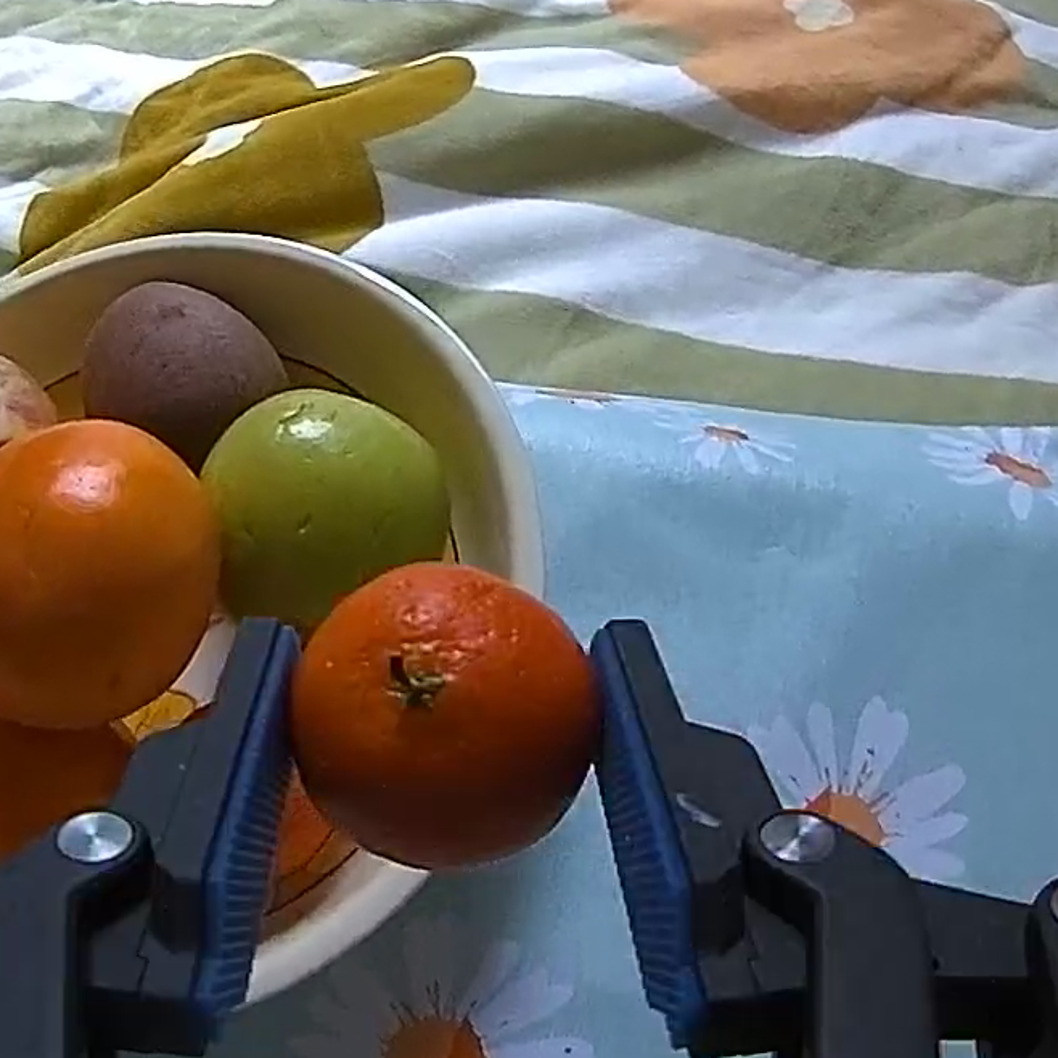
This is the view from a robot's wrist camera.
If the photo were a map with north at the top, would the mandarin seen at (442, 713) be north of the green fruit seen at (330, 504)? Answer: No.
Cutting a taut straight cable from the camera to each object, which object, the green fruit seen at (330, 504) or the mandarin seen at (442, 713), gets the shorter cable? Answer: The mandarin.
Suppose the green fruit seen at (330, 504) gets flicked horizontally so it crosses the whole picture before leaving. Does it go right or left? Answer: Right.
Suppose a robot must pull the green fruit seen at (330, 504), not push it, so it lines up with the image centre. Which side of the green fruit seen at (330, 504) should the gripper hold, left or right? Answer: Right.
